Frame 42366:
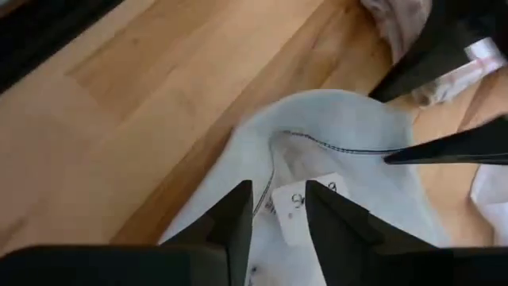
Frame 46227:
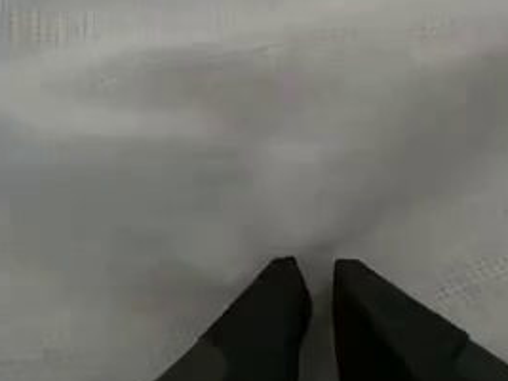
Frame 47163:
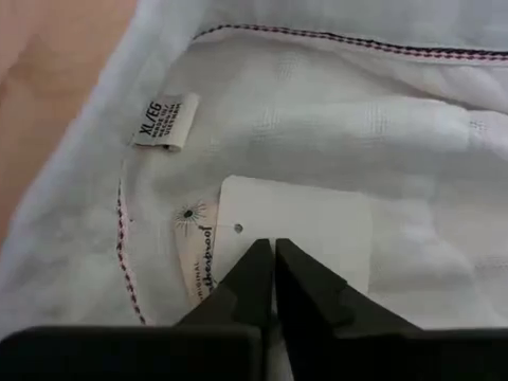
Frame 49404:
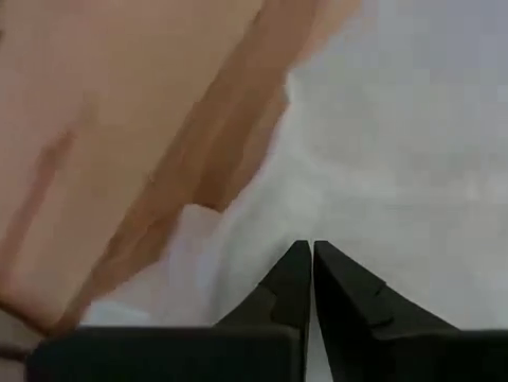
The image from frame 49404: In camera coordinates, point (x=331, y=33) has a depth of 0.140 m.
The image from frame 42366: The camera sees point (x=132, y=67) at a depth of 0.172 m.
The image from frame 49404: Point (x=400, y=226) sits 0.136 m from the camera.
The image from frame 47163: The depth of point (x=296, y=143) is 0.109 m.
